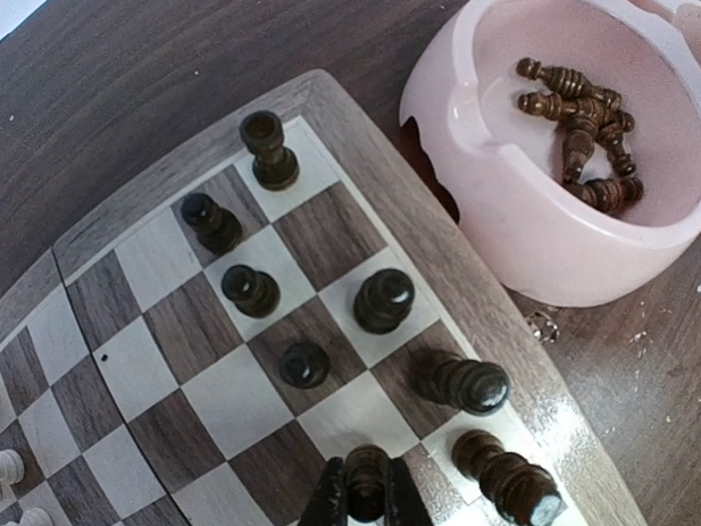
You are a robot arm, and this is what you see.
<question>Could you estimate how far the point at (244,68) is from the camera in inches? Leave out the unit.</question>
<answer>7.2</answer>
<question>What's the straight distance from the point at (231,223) over to the point at (61,74) in inches? Leave out the unit.</question>
<answer>8.2</answer>
<question>what depth is the point at (61,74) at
[inches] Leave out the unit.</question>
<answer>7.6</answer>
<question>What's the as-the-crow-flies distance from the point at (627,305) to the point at (115,74) in inches? Leave out the unit.</question>
<answer>12.3</answer>
<question>Find the depth of the point at (180,330). [inches] Leave out the unit.</question>
<answer>5.0</answer>
<question>Let me know the depth of the point at (111,165). [inches] Leave out the unit.</question>
<answer>6.7</answer>
<question>Tell me how far it is between the point at (180,330) and the point at (111,165). [inches] Leave out the unit.</question>
<answer>4.3</answer>
<question>How much distance separates the camera from the point at (231,223) in inches? Leave out the unit.</question>
<answer>5.0</answer>
